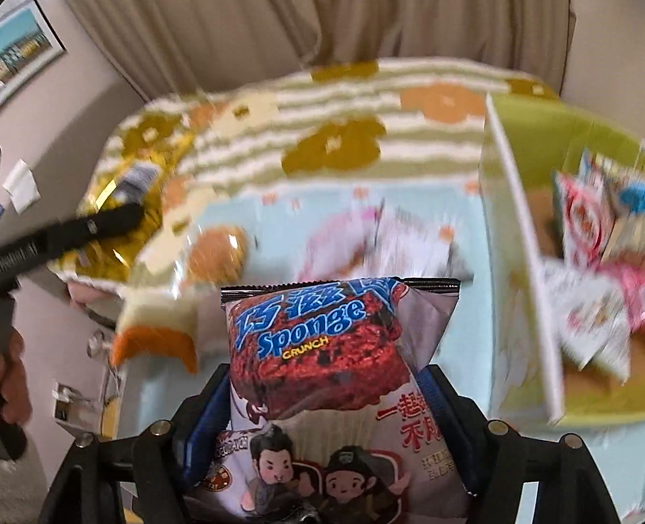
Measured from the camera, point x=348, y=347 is 9 cm away.
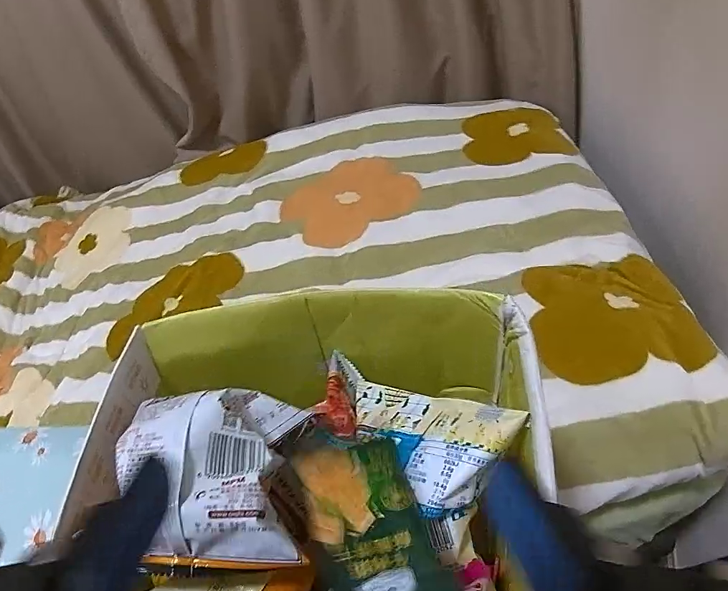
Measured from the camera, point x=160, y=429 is 18 cm away.
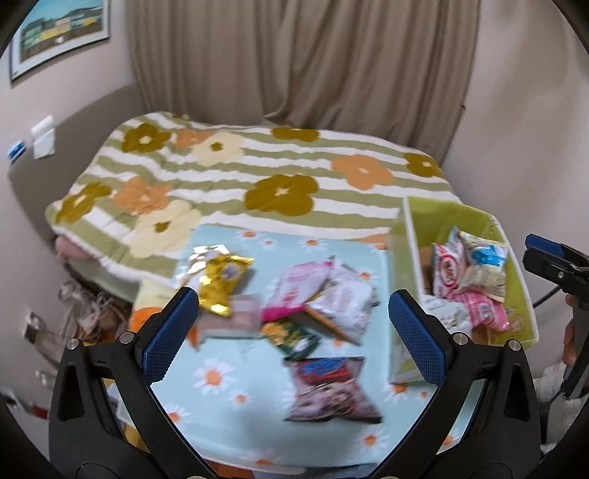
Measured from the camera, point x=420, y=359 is 7 cm away.
